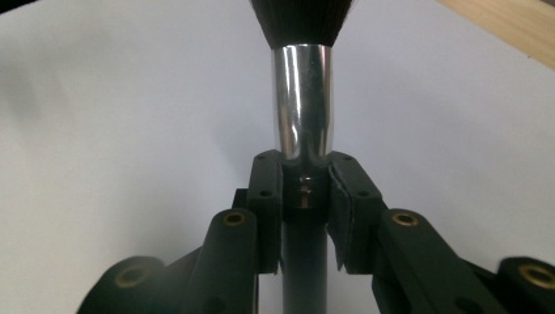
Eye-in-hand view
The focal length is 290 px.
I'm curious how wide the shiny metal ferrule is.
approx. 1.5 cm
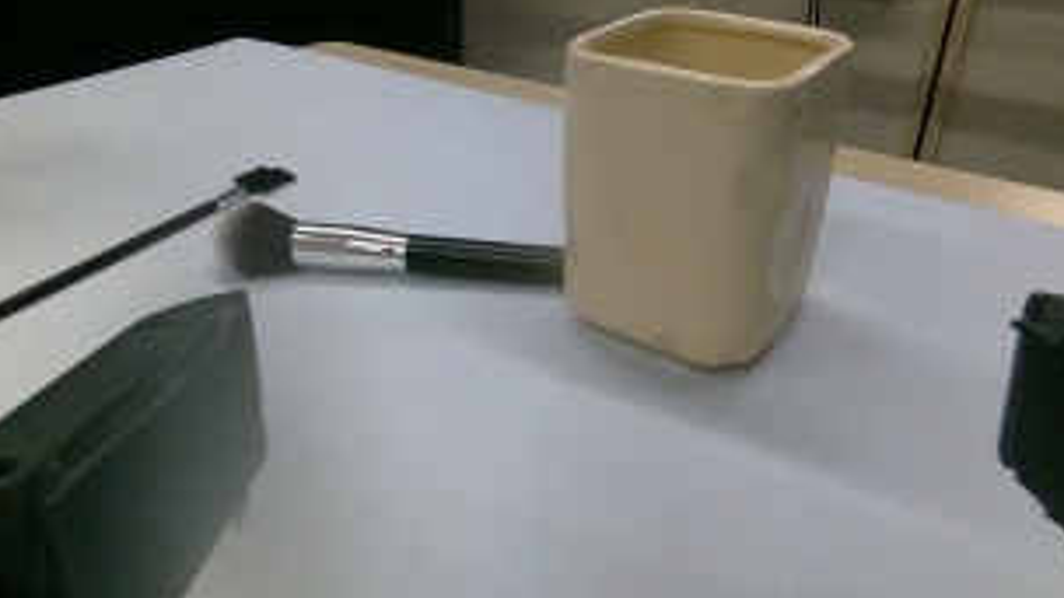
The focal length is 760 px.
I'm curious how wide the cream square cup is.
approx. 9.7 cm
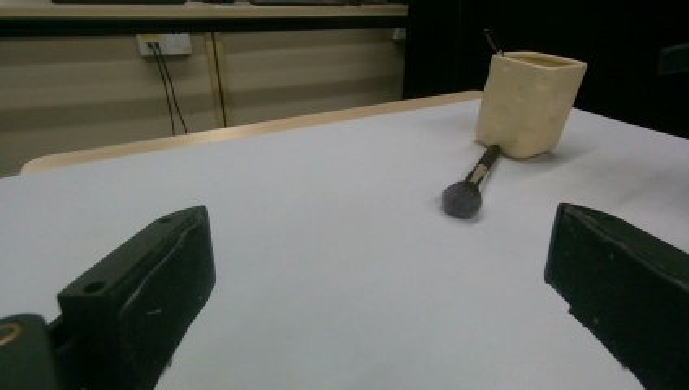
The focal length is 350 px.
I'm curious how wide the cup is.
approx. 9.8 cm
